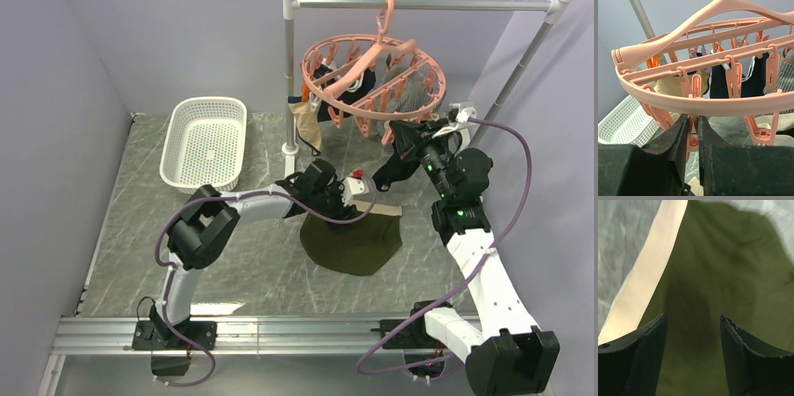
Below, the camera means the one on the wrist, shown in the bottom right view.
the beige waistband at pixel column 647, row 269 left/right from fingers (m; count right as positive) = -0.060
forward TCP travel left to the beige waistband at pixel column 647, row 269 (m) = 0.072
